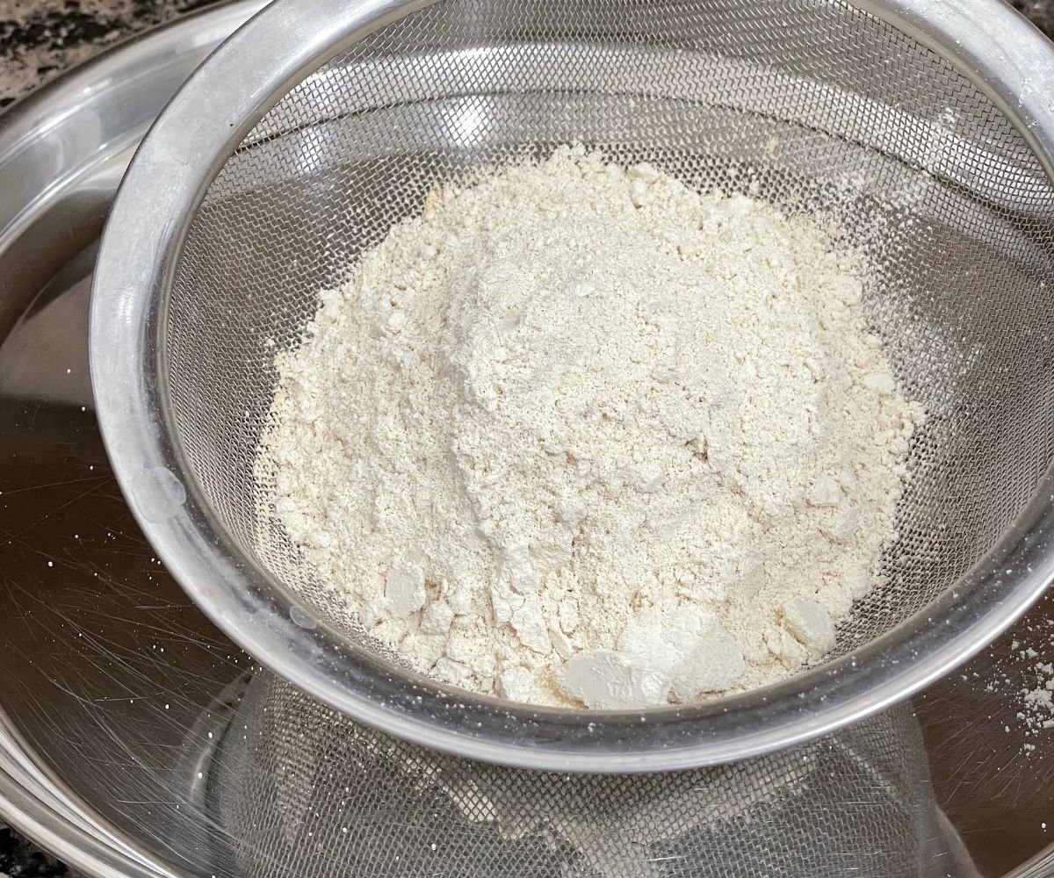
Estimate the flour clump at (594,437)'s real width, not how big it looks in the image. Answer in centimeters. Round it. 13 cm
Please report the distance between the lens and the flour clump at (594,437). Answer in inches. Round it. 12 in
